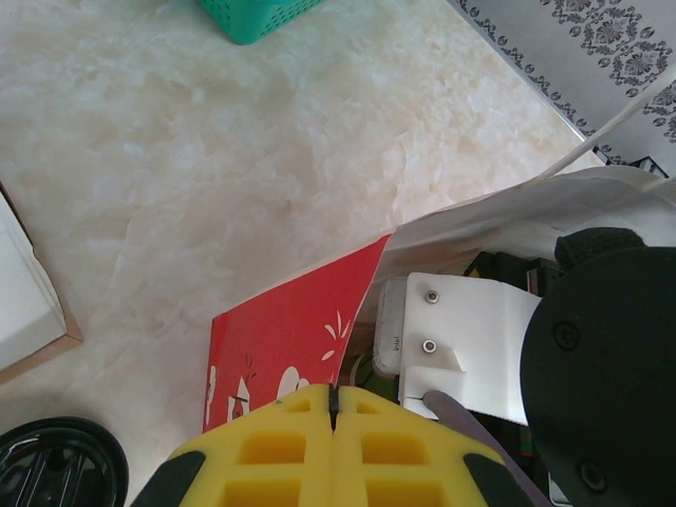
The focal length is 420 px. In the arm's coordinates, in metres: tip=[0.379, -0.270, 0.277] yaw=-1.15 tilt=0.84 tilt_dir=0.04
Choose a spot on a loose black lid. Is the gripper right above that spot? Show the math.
Loose black lid: pixel (53, 465)
Where the gripper would land: (206, 394)
Offset right in the image ≈ -0.093 m
Offset up in the image ≈ -0.043 m
Image right, in the arm's axes = (cos(yaw), sin(yaw)) = (cos(-1.15), sin(-1.15)) = (0.408, -0.913)
Image up, in the arm's axes = (-sin(yaw), cos(yaw)) = (0.913, 0.408)
Move = offset right · image right + offset up · image up = -0.093 · (0.408, -0.913) + (-0.043) · (0.913, 0.408) = (-0.077, 0.067) m
Target = tip + move = (0.379, -0.270) + (-0.077, 0.067) = (0.302, -0.203) m
Distance to move = √((-0.077)² + 0.067²) = 0.102 m
Lined up (within 0.02 m)? 0.102 ≥ 0.02, so no
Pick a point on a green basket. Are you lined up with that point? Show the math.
Green basket: pixel (255, 16)
Where the gripper would land: (206, 394)
Offset right in the image ≈ 0.003 m
Offset up in the image ≈ 0.312 m
Image right, in the arm's axes = (cos(yaw), sin(yaw)) = (cos(-1.15), sin(-1.15)) = (0.408, -0.913)
Image up, in the arm's axes = (-sin(yaw), cos(yaw)) = (0.913, 0.408)
Move = offset right · image right + offset up · image up = 0.003 · (0.408, -0.913) + 0.312 · (0.913, 0.408) = (0.286, 0.125) m
Target = tip + move = (0.379, -0.270) + (0.286, 0.125) = (0.665, -0.145) m
Distance to move = √(0.286² + 0.125²) = 0.312 m
Lined up (within 0.02 m)? 0.312 ≥ 0.02, so no
